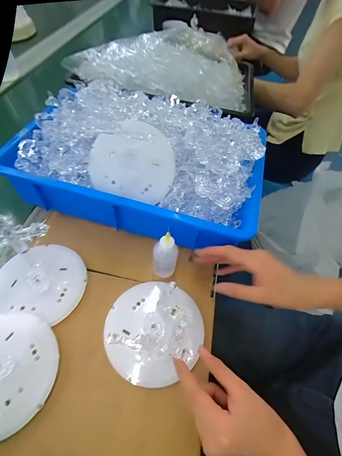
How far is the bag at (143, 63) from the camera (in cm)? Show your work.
Endpoints: (64, 57), (244, 94)
Actual size ~ 40.9 cm
Size in pixels = sqrt((244 - 64)**2 + (94 - 57)**2) = 184 px
Focal length ~ 250 px
Distance from the camera = focal length * actual size / size in pixels = 250 * 40.9 / 184 = 55.6 cm
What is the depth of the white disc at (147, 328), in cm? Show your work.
Endpoints: (153, 281), (153, 388)
Actual size ~ 14.2 cm
Size in pixels = 388 - 281 = 107 px
Distance from the camera = focal length * actual size / size in pixels = 250 * 14.2 / 107 = 33.2 cm
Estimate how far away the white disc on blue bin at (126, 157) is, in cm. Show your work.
Endpoints: (88, 162), (175, 162)
Actual size ~ 13.0 cm
Size in pixels = 175 - 88 = 87 px
Distance from the camera = focal length * actual size / size in pixels = 250 * 13.0 / 87 = 37.4 cm
